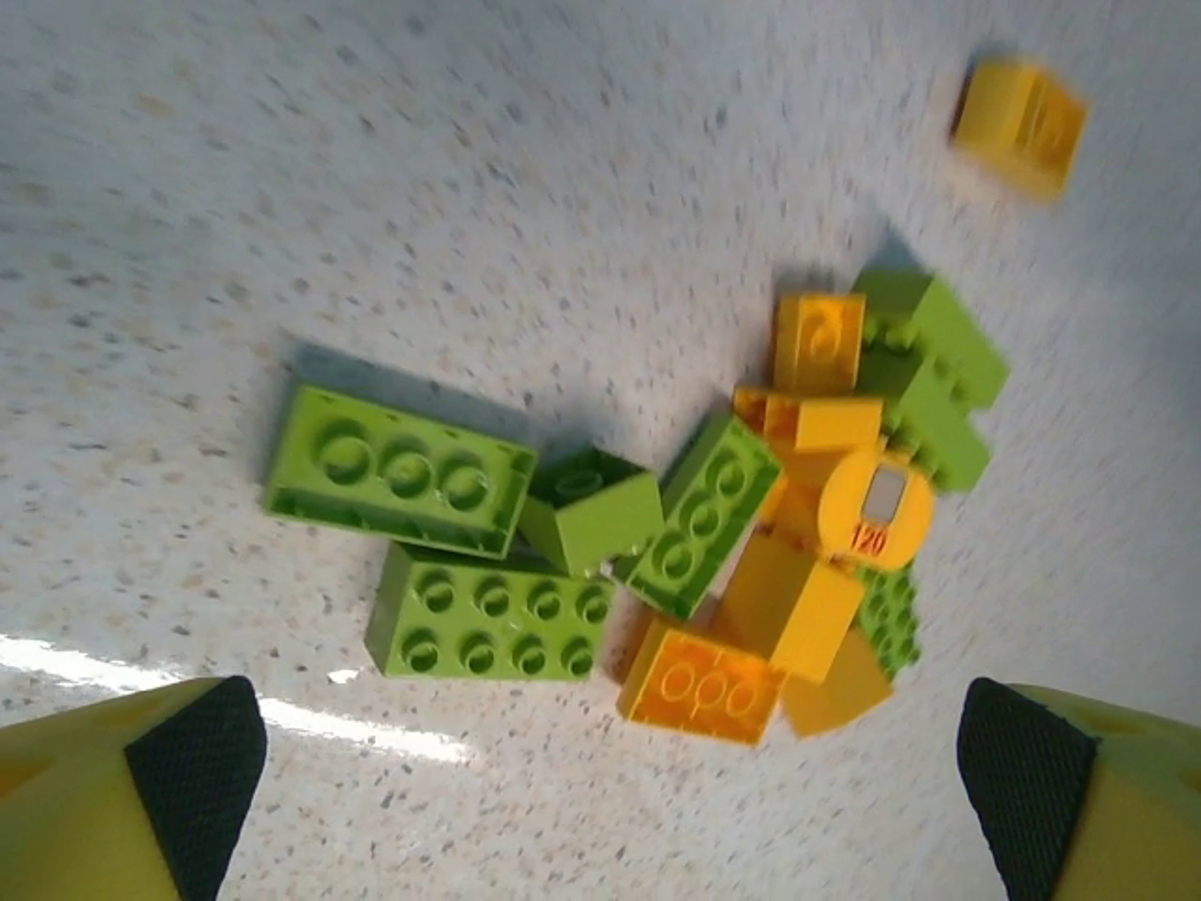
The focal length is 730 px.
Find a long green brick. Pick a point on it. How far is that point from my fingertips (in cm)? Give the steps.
Where the fingertips would meet: at (610, 717), depth: about 9.3 cm
Long green brick: at (368, 468), depth: about 17.7 cm
Ahead = object depth - fingertip depth = 17.7 - 9.3 = 8.4 cm
Right of the fingertips: about -5.7 cm
Down from the fingertips: about -3.0 cm
Total distance = sqrt(ahead^2 + right^2 + down^2) = sqrt(8.4^2 + (-5.7)^2 + (-3.0)^2) = 10.6 cm
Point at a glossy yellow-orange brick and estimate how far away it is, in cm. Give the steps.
Position in the image: (689, 684)
Edges: (684, 731), (721, 644)
Size in pixels = sqrt((721 - 684)^2 + (731 - 644)^2) = 95 px
Physical size: about 3.1 cm
Distance = focal length * physical size / size in pixels = 730 * 3.1 / 95 = 23.8 cm
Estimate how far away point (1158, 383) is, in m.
0.41
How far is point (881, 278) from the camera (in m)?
0.26
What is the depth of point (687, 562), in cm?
23.9
